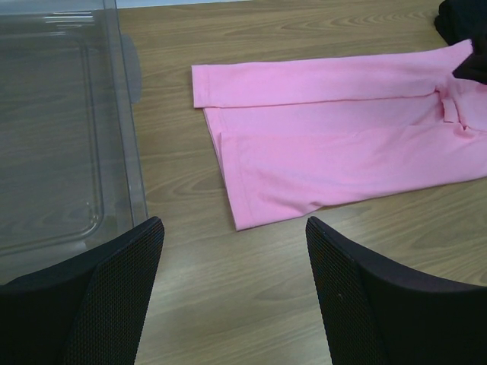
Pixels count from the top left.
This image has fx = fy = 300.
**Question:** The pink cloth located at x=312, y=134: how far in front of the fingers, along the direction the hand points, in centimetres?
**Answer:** 24.2 centimetres

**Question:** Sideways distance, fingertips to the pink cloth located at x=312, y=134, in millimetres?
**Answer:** right 102 millimetres

